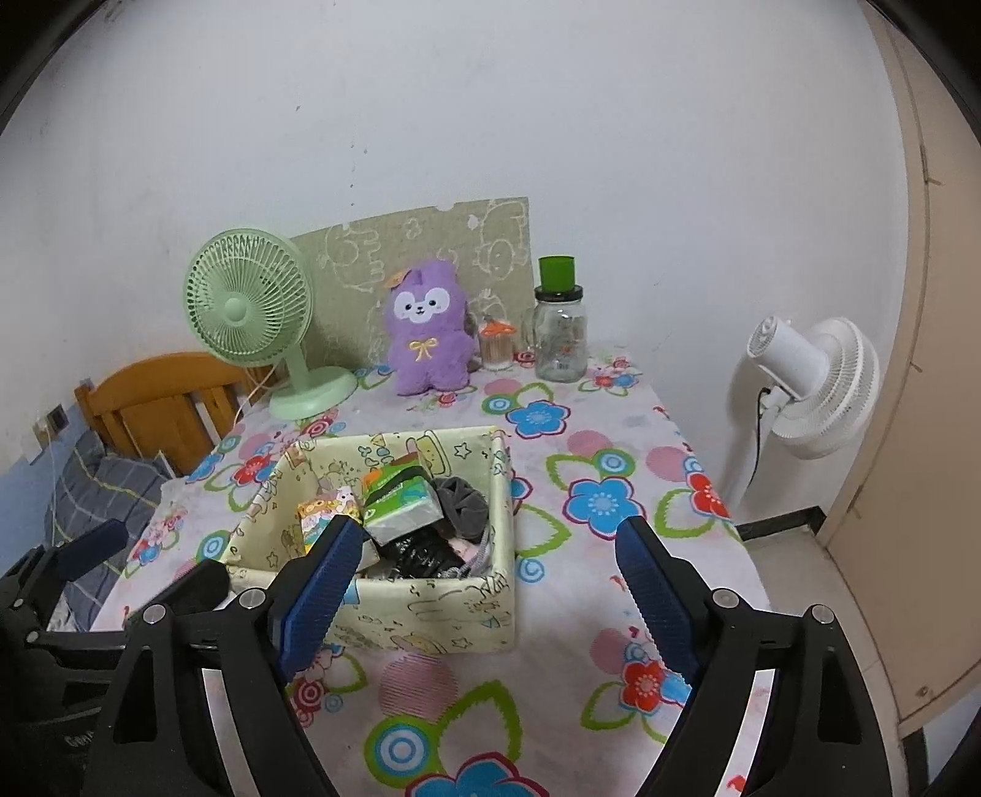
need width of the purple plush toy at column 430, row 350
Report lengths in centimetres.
approximately 12.2 centimetres
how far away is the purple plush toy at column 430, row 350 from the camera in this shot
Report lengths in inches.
approximately 21.9 inches
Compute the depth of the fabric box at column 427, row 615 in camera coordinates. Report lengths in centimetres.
approximately 19.3 centimetres
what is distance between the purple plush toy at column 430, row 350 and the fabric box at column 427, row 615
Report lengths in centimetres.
approximately 42.5 centimetres
